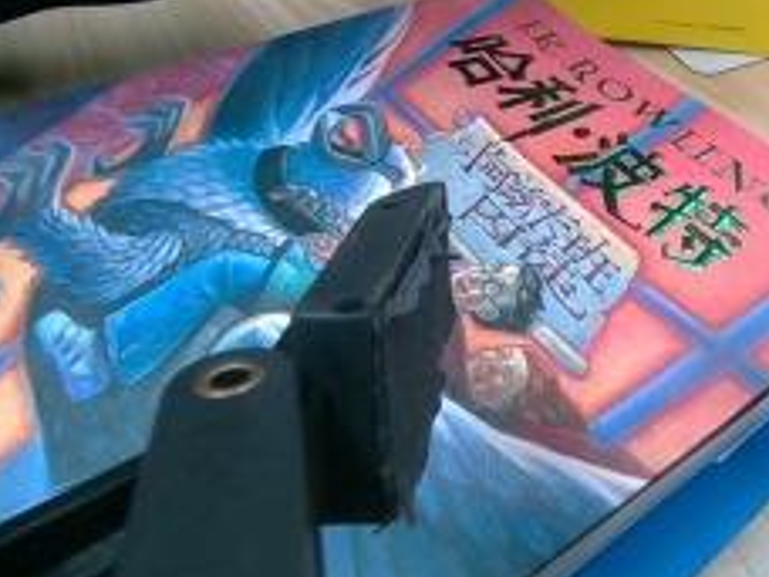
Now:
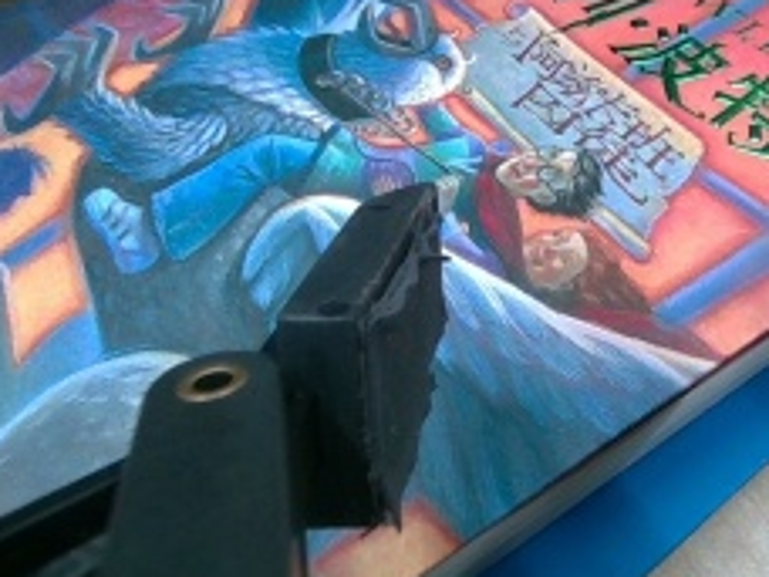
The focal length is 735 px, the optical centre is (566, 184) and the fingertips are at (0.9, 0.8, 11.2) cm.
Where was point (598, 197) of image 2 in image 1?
[539, 312]
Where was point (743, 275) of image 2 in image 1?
[673, 390]
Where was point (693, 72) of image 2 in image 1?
[631, 183]
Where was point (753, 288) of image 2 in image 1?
[682, 404]
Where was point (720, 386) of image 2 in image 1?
[653, 497]
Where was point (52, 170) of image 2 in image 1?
[4, 294]
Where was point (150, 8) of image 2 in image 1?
[108, 122]
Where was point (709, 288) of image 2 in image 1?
[641, 405]
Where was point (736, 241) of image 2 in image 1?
[668, 356]
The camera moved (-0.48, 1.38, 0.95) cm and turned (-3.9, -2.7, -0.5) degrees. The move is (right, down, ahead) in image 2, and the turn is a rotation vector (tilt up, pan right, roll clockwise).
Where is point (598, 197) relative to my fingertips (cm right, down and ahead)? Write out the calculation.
In image 1: (539, 312)
Lens distortion: small
Without the rotation = (539, 312) rotated by (3.9, 2.7, 0.5) degrees = (573, 261)
Shift in y = 261 − 197 = 64 px
Pixels from centre = 261 − 184 = 77 px
Depth = (focal length × move down − pixels from centre × move ahead) / shift = (735 × 1.38 − 77 × 0.95) / 64 = (1014.3 − 73.15) / 64 = 941.15 / 64 = 14.7 cm
Right of the camera = (x − centre x) × depth / focal length = (598 − 566) × 14.7 / 735 = 0.6 cm
Down from the camera = (y − centre y) × depth / focal length = (197 − 184) × 14.7 / 735 = 0.3 cm
Offset = (right, down, depth) − fingertips = (0.6, 0.3, 14.7) − (0.9, 0.8, 11.2) = (-0.3, -0.5, 3.5) cm
If I closed now, would that point be between the fingertips? no
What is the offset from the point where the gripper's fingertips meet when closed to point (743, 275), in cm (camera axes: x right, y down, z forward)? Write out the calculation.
In image 1: (673, 390)
Lens distortion: small
Without the rotation = (673, 390) rotated by (3.9, 2.7, 0.5) degrees = (705, 339)
Shift in y = 339 − 275 = 64 px
Pixels from centre = 339 − 184 = 155 px
Depth = (focal length × move down − pixels from centre × move ahead) / shift = (735 × 1.38 − 155 × 0.95) / 64 = (1014.3 − 147.25) / 64 = 867.05 / 64 = 13.5 cm
Right of the camera = (x − centre x) × depth / focal length = (743 − 566) × 13.5 / 735 = 3.3 cm
Down from the camera = (y − centre y) × depth / focal length = (275 − 184) × 13.5 / 735 = 1.7 cm
Offset = (right, down, depth) − fingertips = (3.3, 1.7, 13.5) − (0.9, 0.8, 11.2) = (2.4, 0.9, 2.3) cm
If I closed now, would that point be between the fingertips? no
